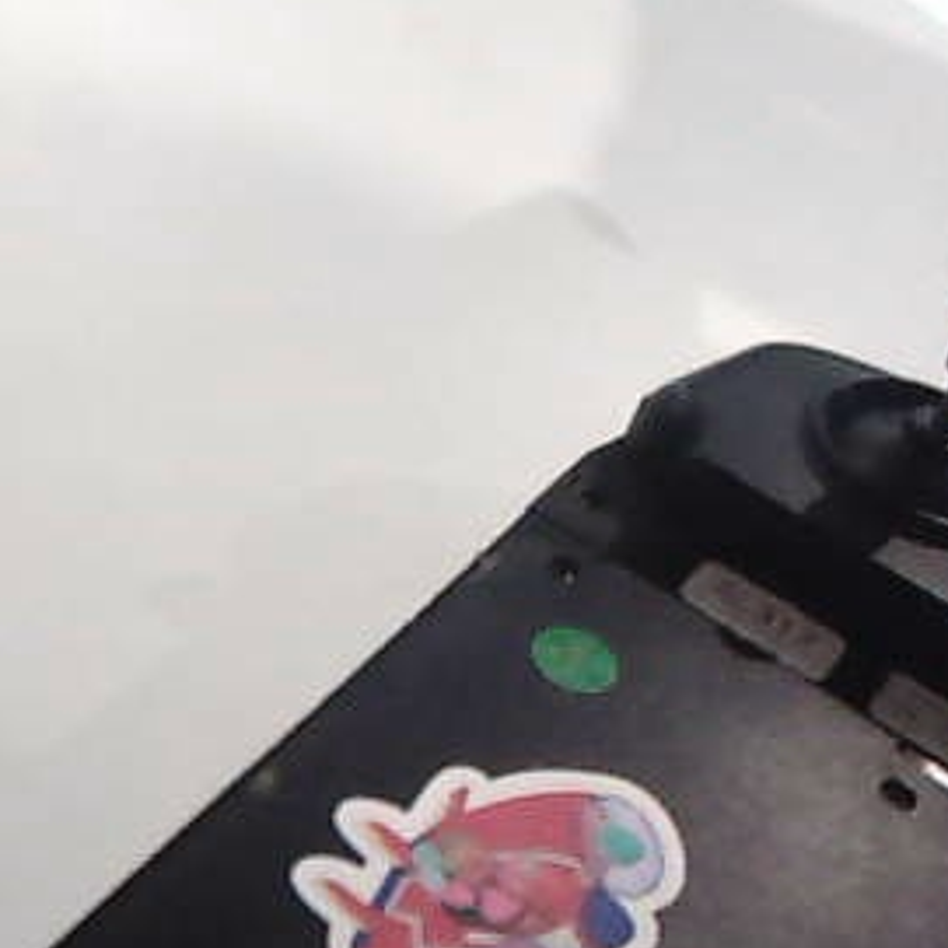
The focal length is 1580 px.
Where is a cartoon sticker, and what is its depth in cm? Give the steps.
Position in the image: (480, 932)
Edge pixels: (328, 930), (660, 939)
Size in the image = sqrt((660 - 328)**2 + (939 - 930)**2) = 332 px
Actual size ~ 3.4 cm
Distance = focal length * actual size / size in the image = 1580 * 3.4 / 332 = 16.2 cm
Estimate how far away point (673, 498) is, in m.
0.199
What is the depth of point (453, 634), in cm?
18.0
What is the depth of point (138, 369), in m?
0.226
